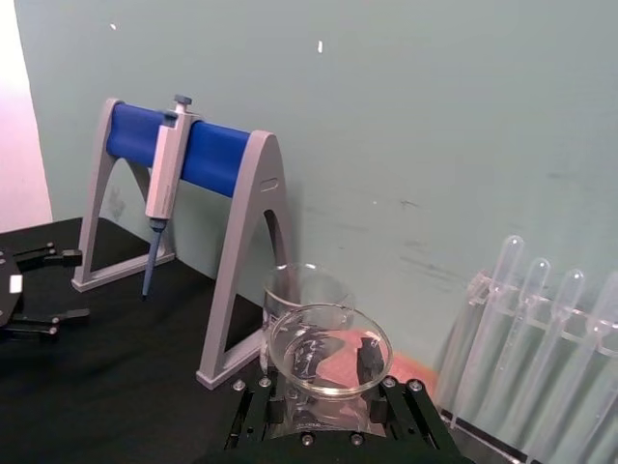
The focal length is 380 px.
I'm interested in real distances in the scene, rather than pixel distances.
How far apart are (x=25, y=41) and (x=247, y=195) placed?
828 millimetres

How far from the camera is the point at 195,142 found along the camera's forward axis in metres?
0.421

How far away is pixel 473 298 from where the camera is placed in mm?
325

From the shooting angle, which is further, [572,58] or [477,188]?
[477,188]

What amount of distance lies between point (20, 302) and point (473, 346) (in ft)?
1.415

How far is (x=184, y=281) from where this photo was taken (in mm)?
613

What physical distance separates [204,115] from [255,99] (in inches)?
4.15

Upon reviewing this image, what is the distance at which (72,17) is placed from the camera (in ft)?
2.282

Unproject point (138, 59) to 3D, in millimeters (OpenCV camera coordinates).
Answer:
(-270, -278, 607)

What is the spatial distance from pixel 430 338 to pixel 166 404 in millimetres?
288

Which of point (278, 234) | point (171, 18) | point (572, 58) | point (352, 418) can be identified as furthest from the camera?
point (171, 18)

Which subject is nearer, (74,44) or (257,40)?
(257,40)

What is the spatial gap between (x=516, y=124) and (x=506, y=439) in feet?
1.028

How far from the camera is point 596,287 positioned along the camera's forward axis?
0.307 metres

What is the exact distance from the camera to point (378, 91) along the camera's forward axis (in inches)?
14.92

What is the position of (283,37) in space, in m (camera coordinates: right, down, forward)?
(-0.026, -0.222, 0.430)

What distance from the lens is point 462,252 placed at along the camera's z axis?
0.370 metres

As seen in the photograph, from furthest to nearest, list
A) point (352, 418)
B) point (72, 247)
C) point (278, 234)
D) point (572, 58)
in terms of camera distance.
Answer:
1. point (72, 247)
2. point (278, 234)
3. point (572, 58)
4. point (352, 418)

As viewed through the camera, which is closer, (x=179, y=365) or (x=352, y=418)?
(x=352, y=418)

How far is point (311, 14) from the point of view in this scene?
402mm

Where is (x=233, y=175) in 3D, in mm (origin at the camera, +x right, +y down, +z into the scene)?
(-75, -58, 392)

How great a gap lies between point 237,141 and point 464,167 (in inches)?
8.78

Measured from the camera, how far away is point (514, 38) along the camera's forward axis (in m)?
0.299
